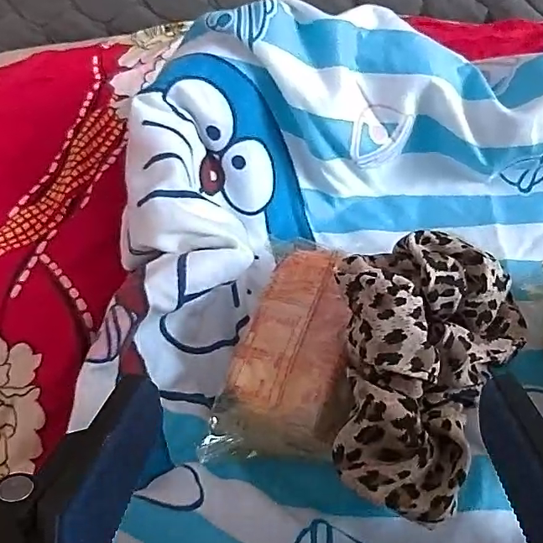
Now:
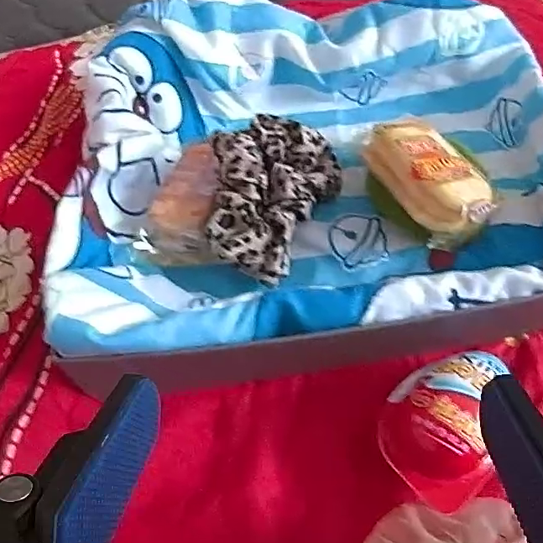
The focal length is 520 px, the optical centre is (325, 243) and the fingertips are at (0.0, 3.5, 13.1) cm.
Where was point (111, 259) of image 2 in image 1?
[167, 452]
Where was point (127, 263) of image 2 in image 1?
[192, 461]
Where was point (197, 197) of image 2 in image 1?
[309, 364]
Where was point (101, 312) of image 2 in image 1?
out of view
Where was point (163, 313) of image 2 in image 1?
out of view
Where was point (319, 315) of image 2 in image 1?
out of view
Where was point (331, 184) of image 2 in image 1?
[516, 353]
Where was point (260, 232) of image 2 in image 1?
[425, 458]
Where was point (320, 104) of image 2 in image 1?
[467, 185]
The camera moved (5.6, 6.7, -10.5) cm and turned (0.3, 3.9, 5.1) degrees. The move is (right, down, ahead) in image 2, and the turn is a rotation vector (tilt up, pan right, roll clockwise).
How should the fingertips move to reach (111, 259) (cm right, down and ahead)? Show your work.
In image 1: (167, 452)
Lens distortion: large, but it has little effect on this depth
Corrected for the turn = (167, 452) rotated by (-0.3, -3.9, -5.1) degrees = (147, 475)
Parallax in y = 475 - 259 = 216 px
Pixels from centre = 475 - 243 = 232 px
Depth = (focal length × move down - pixels from centre × move ahead) / parallax = (520 × 6.7 - 232 × (-10.5)) / 216 = (3484 - (-2436)) / 216 = 5920 / 216 = 27.4 cm
Right of the camera ≈ -12.0 cm
Down from the camera ≈ 0.9 cm
From the fingertips = (right, down, depth) - fingertips = (-12.0, 0.9, 27.4) - (0.0, 3.5, 13.1) = (-12.0, -2.6, 14.3) cm
Between the fingers? no
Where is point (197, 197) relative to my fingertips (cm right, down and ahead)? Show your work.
In image 1: (309, 364)
Lens distortion: small
Corrected for the turn = (309, 364) rotated by (-0.3, -3.9, -5.1) degrees = (284, 370)
Parallax in y = 370 - 197 = 173 px
Pixels from centre = 370 - 243 = 127 px
Depth = (focal length × move down - pixels from centre × move ahead) / parallax = (520 × 6.7 - 127 × (-10.5)) / 173 = (3484 - (-1333.5)) / 173 = 4817.5 / 173 = 27.8 cm
Right of the camera ≈ -7.0 cm
Down from the camera ≈ -2.5 cm
From the fingertips = (right, down, depth) - fingertips = (-7.0, -2.5, 27.8) - (0.0, 3.5, 13.1) = (-7.0, -6.0, 14.7) cm
Between the fingers? no
